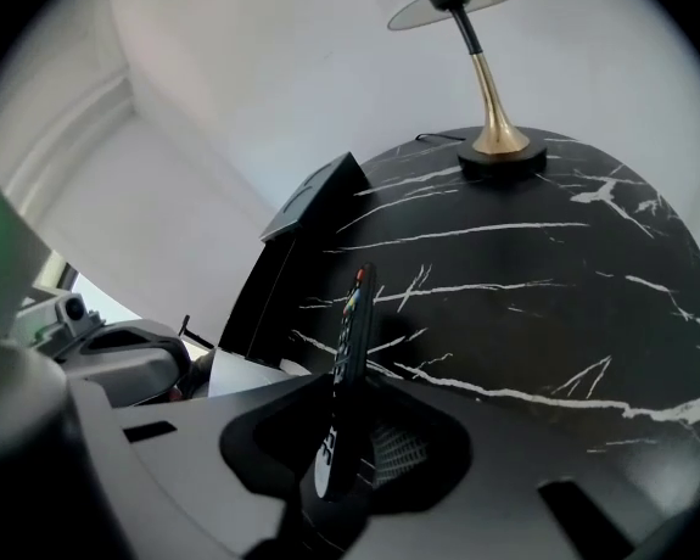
[request] Compare the depth of the remote at (351, 341) and the spot at (472, 184). Which is farther? Reply in plain English.
[reply] The spot at (472, 184) is farther.
[request] If you measured from the camera, would the spot at (451, 296) or the spot at (457, 191) be closer? Reply in plain English.
[reply] The spot at (451, 296) is closer.
[request] Would you say the spot at (398, 245) sits under 5.5 in away from the camera?
[reply] No.
[request] Tell me the distance from the viewpoint to the spot at (285, 158). (Unit: inches) Reply in plain English.
[reply] Close to 25.2 in.
